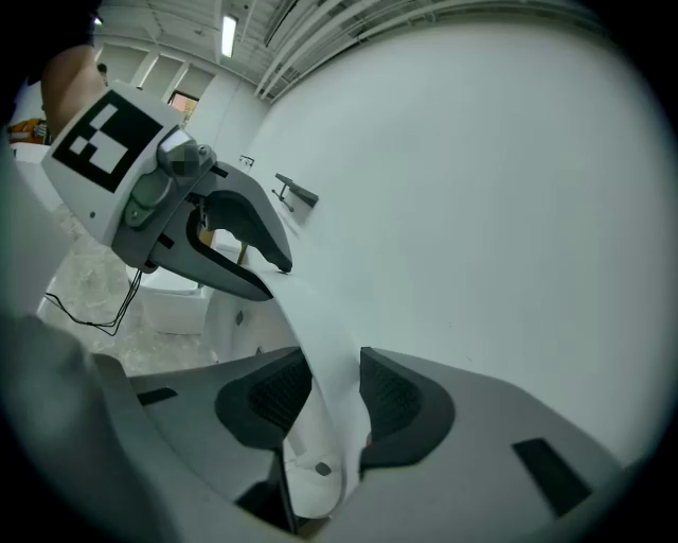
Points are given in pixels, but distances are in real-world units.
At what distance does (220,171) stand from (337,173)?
0.527m

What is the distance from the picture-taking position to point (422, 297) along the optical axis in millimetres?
295

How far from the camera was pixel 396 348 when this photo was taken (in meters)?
0.309

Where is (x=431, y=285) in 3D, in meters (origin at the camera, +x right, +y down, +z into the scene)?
(0.183, 0.030, 0.286)

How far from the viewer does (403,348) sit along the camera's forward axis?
0.301m

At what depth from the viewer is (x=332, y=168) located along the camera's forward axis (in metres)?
0.565

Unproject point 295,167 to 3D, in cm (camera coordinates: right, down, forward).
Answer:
(-24.3, -58.5, 80.2)

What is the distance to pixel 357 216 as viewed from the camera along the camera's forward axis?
442 millimetres

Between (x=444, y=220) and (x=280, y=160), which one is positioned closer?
(x=444, y=220)

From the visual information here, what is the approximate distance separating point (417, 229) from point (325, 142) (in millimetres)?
647

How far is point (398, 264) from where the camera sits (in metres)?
0.340

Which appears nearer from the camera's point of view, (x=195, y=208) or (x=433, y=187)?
(x=195, y=208)

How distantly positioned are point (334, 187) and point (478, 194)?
43.9 cm

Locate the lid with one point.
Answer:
(318, 339)

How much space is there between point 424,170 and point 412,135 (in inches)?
5.70

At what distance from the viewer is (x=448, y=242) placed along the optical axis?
0.275 m

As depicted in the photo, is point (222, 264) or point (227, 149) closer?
point (222, 264)

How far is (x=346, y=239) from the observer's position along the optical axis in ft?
1.492
